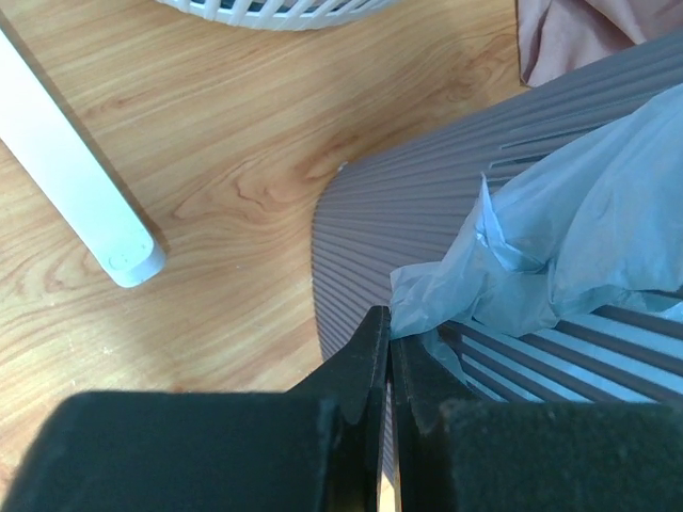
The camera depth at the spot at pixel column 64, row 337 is 27.5 cm.
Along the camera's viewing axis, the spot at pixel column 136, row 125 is 27.4 cm out.
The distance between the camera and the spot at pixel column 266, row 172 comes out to 30.2 cm.
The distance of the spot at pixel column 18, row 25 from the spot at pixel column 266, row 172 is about 14.1 cm.
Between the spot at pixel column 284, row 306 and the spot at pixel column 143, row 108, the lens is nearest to the spot at pixel column 143, row 108.
